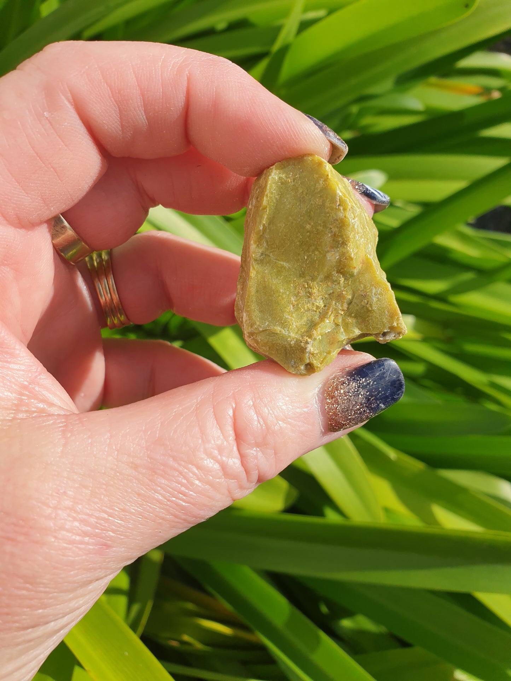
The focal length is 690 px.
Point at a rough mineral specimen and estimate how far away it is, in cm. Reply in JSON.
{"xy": [311, 269], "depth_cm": 11.9}
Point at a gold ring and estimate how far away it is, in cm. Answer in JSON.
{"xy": [106, 289], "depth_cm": 15.5}
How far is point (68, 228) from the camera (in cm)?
14.1
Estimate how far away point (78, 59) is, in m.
0.13
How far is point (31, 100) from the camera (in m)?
0.12
